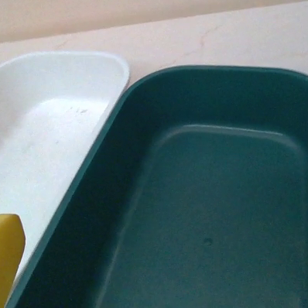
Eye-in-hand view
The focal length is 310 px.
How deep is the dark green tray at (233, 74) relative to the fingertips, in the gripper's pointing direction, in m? The dark green tray at (233, 74) is 0.171 metres ahead.
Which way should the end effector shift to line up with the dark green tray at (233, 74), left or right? For the dark green tray at (233, 74), it's right.
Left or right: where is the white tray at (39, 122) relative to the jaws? For the white tray at (39, 122), it's left.
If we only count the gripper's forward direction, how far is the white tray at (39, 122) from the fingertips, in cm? 23.2 centimetres from the fingertips.
